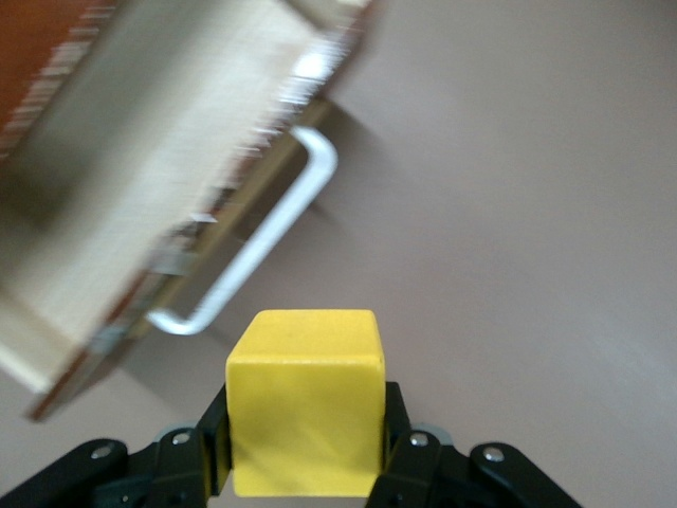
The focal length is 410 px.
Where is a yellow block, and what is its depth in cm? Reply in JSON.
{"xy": [304, 369], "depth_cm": 12.9}
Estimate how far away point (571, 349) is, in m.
0.425
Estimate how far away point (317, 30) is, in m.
0.291
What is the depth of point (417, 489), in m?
0.089
